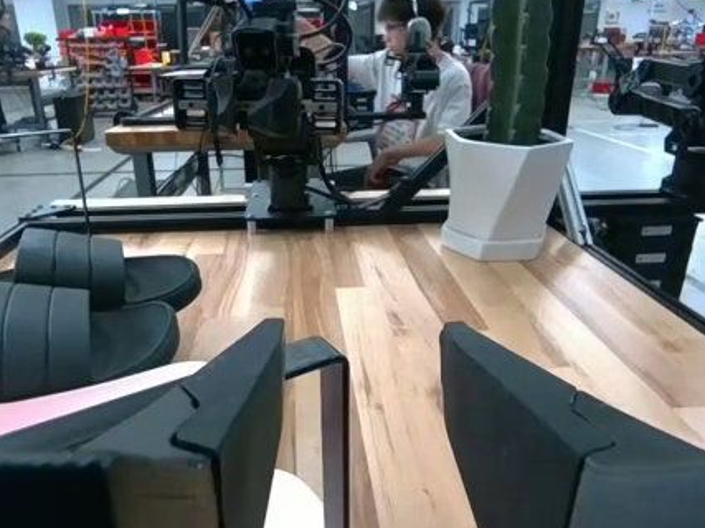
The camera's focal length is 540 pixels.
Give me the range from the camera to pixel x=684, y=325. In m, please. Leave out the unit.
0.506

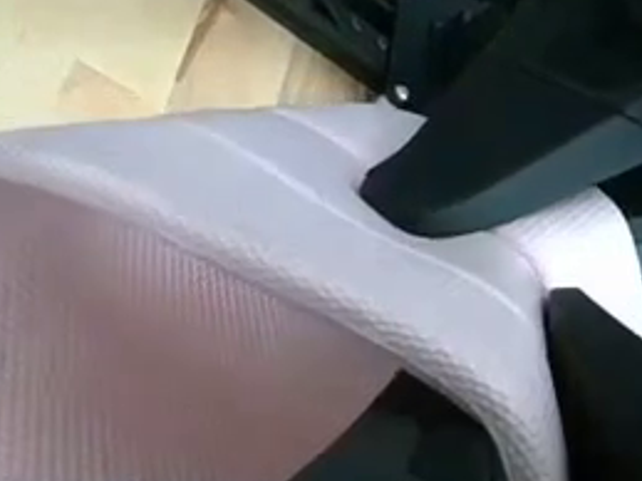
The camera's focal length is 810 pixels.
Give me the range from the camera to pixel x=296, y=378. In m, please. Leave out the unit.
0.130

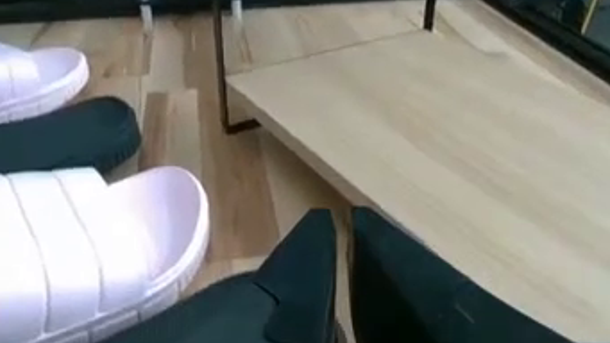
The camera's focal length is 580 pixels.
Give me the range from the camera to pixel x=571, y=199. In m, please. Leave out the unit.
0.297

